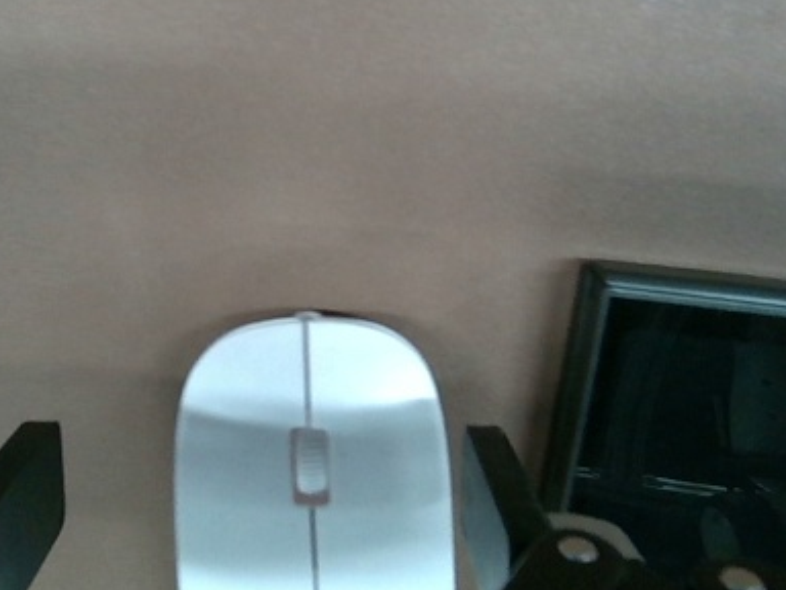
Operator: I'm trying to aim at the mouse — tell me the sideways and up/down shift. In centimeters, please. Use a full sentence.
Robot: The horizontal and vertical correction to target the mouse is 1.0 centimetres right and 0.7 centimetres up.
